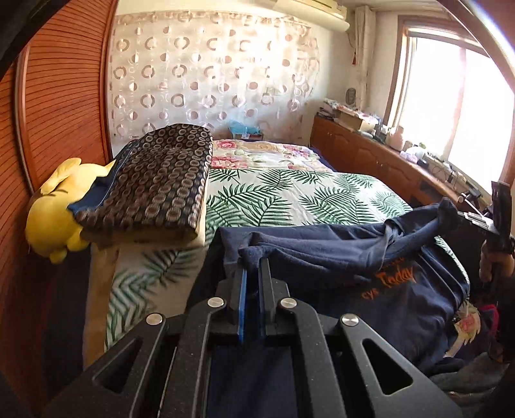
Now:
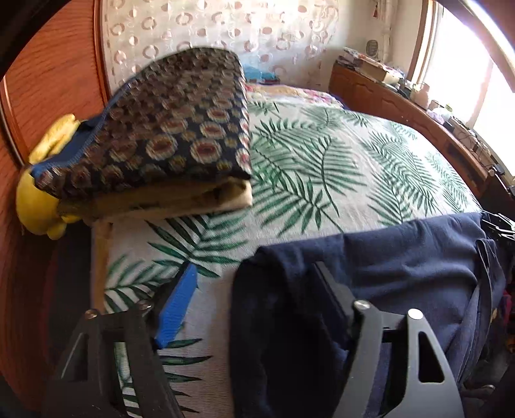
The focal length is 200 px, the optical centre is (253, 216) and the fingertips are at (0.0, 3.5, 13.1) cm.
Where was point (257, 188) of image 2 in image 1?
[209, 235]
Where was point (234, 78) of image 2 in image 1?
[202, 157]
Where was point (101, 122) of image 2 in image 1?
[112, 181]
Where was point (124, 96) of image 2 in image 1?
[127, 163]
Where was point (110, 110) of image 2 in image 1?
[118, 174]
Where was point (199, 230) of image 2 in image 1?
[171, 258]
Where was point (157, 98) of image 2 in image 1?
[150, 171]
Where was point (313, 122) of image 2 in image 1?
[265, 185]
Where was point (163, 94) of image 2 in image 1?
[154, 168]
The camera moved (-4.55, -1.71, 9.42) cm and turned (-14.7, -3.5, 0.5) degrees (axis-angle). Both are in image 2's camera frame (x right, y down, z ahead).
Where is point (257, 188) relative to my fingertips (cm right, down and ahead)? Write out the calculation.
In image 1: (209, 235)
Lens distortion: small
Corrected for the turn = (209, 235) rotated by (14.7, 3.5, -0.5) degrees = (221, 184)
Parallax in x = 221 - 257 = -36 px
Pixels from centre = 221 - 253 = -32 px
Depth = (focal length * move right - pixels from centre * move ahead) / parallax = (200 * (-4.55) - (-32) * 9.42) / (-36) = (-910 - (-301.44)) / (-36) = -608.56 / (-36) = 16.9 cm
Right of the camera = (x - centre x) * depth / focal length = (257 - 253) * 16.9 / 200 = 0.3 cm
Down from the camera = (y - centre y) * depth / focal length = (188 - 216) * 16.9 / 200 = -2.4 cm
Offset = (right, down, depth) - fingertips = (0.3, -2.4, 16.9) - (0.0, 3.5, 13.1) = (0.3, -5.9, 3.8) cm
Between the fingers? no
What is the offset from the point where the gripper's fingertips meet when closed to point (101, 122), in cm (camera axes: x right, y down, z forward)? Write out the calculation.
In image 1: (112, 181)
Lens distortion: too large to triangulate
Depth ≈ 13.7 cm
Right of the camera ≈ -15.0 cm
Down from the camera ≈ -9.3 cm
Offset = (right, down, depth) - fingertips = (-15.0, -9.3, 13.7) - (0.0, 3.5, 13.1) = (-15.0, -12.8, 0.6) cm
Between the fingers? no
